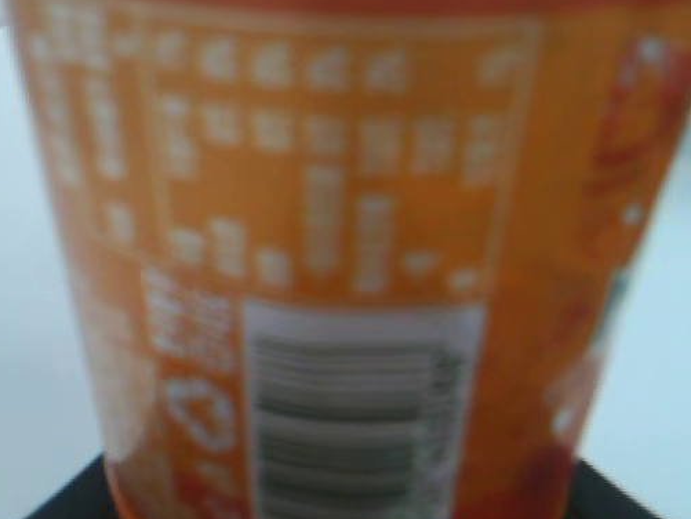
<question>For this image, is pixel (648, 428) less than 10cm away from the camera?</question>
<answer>No</answer>
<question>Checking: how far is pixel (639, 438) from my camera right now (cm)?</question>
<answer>Somewhere near 21.5cm.</answer>
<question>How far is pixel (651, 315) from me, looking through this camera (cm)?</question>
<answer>I'd say 25.8cm.</answer>
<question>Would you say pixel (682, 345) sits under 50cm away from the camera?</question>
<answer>Yes</answer>
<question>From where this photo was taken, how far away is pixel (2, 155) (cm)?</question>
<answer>35.4cm or so.</answer>
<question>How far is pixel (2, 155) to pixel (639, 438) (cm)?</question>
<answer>Looks like 32.4cm.</answer>
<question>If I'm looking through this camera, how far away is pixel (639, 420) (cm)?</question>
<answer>22.0cm, roughly.</answer>
